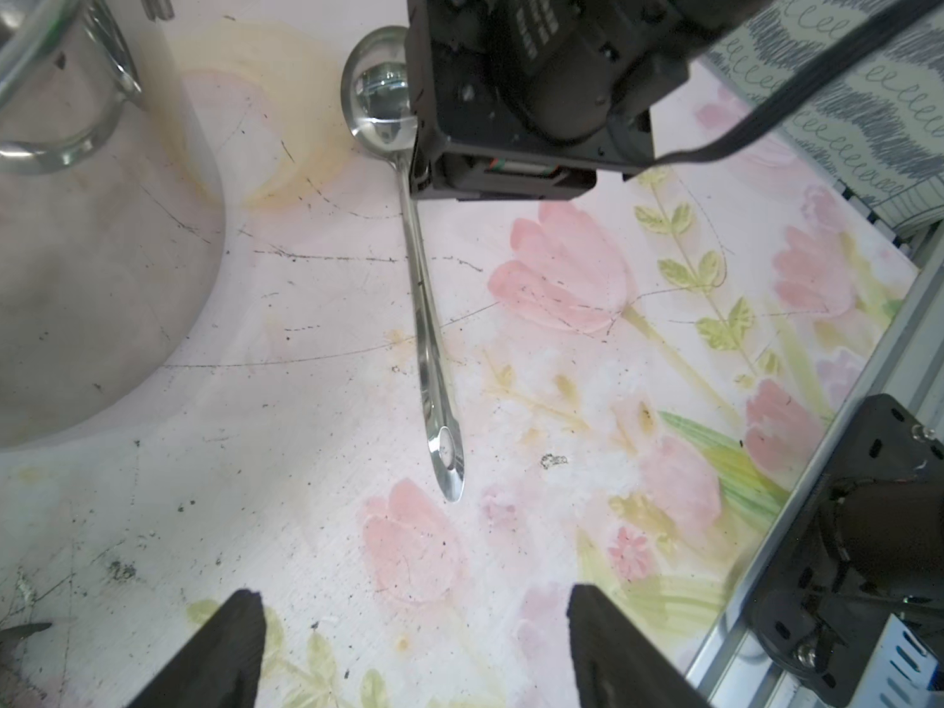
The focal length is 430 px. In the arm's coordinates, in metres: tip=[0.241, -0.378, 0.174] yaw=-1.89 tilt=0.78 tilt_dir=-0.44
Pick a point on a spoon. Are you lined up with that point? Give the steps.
Spoon: pixel (375, 93)
Where the gripper would land if it went straight down: (381, 553)
Gap right in the image ~ -0.013 m
Gap up in the image ~ 0.274 m
Image right, in the arm's axes = (cos(yaw), sin(yaw)) = (cos(-1.89), sin(-1.89)) = (-0.314, -0.949)
Image up, in the arm's axes = (-sin(yaw), cos(yaw)) = (0.949, -0.314)
Move = gap right * image right + gap up * image up = -0.013 * (-0.314, -0.949) + 0.274 * (0.949, -0.314) = (0.264, -0.074) m
Goal = tip + move = (0.241, -0.378) + (0.264, -0.074) = (0.505, -0.452) m
Length of the move = sqrt(0.264**2 + (-0.074)**2) = 0.274 m
Lined up (within 0.02 m)? 0.274 >= 0.02, so no
